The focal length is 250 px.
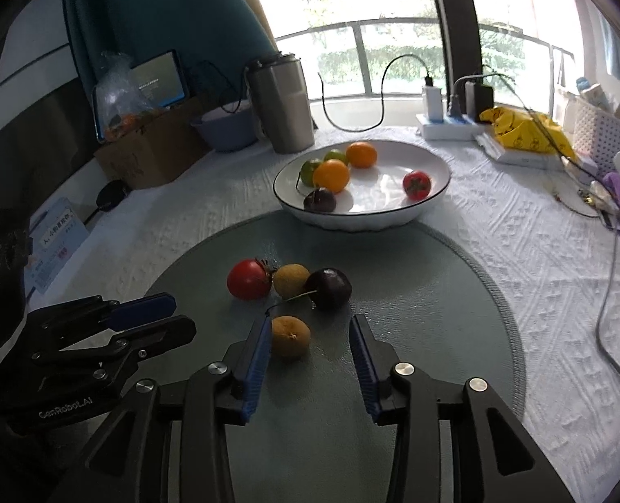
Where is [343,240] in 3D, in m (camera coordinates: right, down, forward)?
(0.028, -0.009, 0.208)

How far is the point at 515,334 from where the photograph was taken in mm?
110

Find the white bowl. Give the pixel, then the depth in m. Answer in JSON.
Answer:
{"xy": [430, 201], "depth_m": 0.172}

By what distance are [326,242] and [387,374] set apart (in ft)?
0.477

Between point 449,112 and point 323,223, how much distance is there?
33.6cm

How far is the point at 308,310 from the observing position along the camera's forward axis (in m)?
0.165

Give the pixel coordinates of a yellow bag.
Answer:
(522, 129)

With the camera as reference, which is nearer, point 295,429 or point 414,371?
point 414,371

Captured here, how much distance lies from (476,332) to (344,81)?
196.3 cm

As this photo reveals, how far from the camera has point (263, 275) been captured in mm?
170

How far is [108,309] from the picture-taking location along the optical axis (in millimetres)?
131

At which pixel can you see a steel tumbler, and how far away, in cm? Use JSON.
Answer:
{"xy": [284, 107], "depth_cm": 32.9}

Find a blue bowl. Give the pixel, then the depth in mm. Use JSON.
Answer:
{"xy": [228, 126], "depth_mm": 400}

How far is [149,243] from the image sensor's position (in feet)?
0.936

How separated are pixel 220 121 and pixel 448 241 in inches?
16.13

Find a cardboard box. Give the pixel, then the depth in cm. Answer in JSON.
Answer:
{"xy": [149, 151], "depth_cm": 36.3}

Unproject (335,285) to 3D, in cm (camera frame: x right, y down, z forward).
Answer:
(1.5, 2.0, 14.8)

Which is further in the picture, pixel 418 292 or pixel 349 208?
pixel 349 208

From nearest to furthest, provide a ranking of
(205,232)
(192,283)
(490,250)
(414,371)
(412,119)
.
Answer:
(414,371), (490,250), (192,283), (205,232), (412,119)

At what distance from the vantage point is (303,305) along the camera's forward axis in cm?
16.9

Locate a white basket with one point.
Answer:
(600, 131)

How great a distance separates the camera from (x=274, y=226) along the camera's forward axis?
244 mm

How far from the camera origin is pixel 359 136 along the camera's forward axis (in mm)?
384
